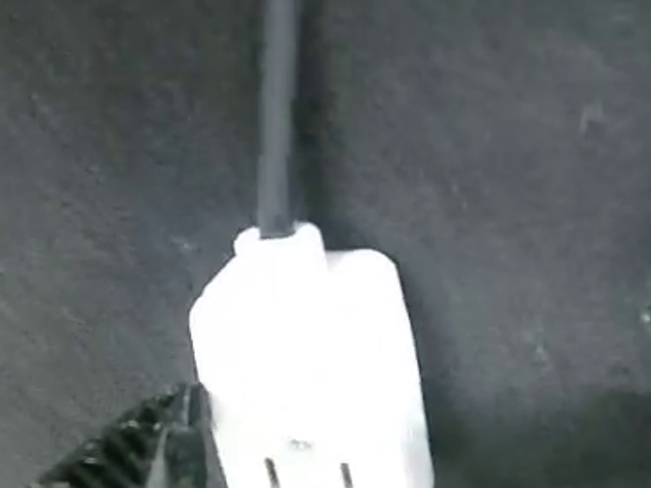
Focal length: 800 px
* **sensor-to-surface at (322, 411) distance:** 0.118 m
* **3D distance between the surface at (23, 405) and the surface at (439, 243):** 0.096 m
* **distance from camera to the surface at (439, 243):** 0.119 m
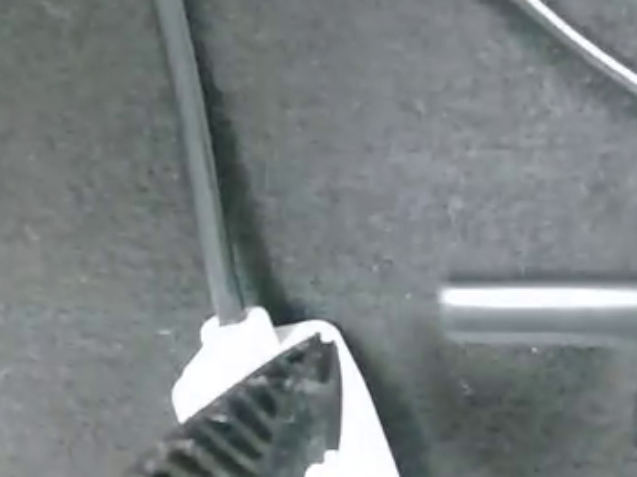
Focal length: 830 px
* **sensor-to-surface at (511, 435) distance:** 0.156 m
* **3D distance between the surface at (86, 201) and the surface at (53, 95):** 0.019 m
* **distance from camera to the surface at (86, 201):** 0.146 m
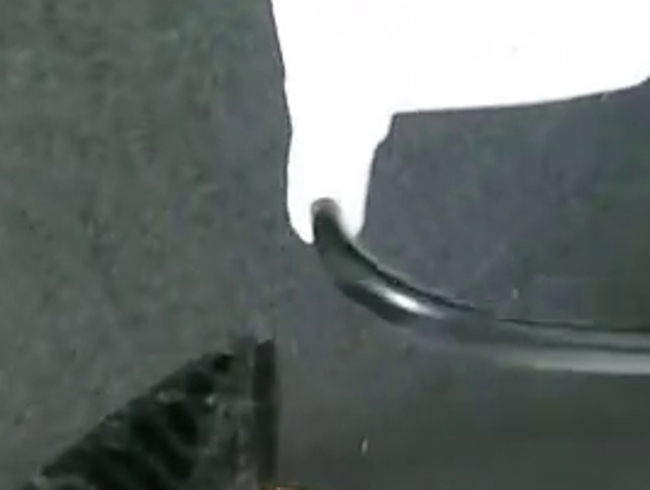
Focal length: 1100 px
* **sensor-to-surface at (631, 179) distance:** 0.169 m
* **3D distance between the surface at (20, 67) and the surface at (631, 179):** 0.096 m
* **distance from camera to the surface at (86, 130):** 0.178 m
